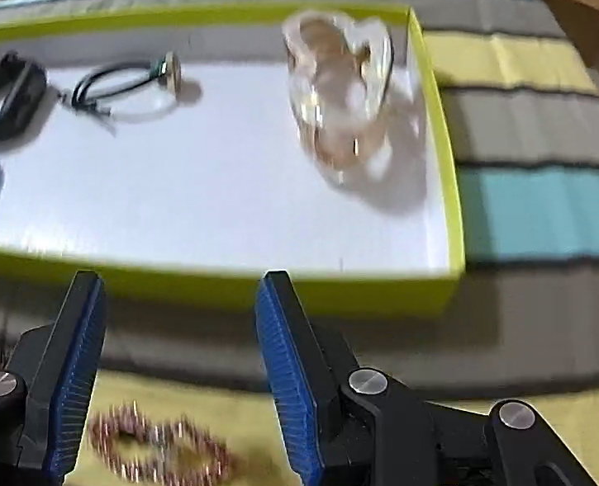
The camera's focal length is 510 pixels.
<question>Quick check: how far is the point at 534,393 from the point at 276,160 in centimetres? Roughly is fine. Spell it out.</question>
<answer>Fourteen centimetres.</answer>
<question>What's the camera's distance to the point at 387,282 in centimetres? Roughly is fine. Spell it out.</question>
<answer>Sixteen centimetres.</answer>
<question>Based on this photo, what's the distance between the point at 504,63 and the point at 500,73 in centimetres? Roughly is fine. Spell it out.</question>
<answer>One centimetre.</answer>
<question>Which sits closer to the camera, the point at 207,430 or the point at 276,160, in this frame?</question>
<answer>The point at 207,430.</answer>
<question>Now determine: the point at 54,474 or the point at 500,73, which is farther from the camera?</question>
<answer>The point at 500,73.</answer>
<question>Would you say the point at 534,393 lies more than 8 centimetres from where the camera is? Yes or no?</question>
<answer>Yes.</answer>
